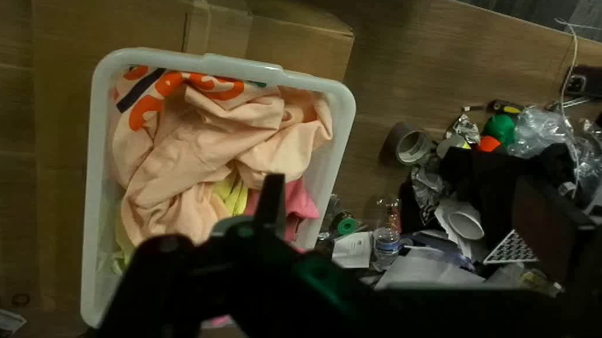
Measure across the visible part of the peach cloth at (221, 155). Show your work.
Actual span ≈ 21.3 cm
Endpoints: (112, 155), (310, 155)
Apparent span = 310 - 112 = 198 px
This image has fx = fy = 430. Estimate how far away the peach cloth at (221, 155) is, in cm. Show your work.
Depth = focal length · actual span / apparent span = 430 · 21.3 / 198 = 46.3 cm
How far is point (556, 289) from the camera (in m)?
1.255
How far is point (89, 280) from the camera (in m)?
0.483
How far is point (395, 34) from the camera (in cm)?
85.2
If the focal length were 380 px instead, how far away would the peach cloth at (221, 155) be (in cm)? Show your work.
Depth = focal length · actual span / apparent span = 380 · 21.3 / 198 = 40.9 cm
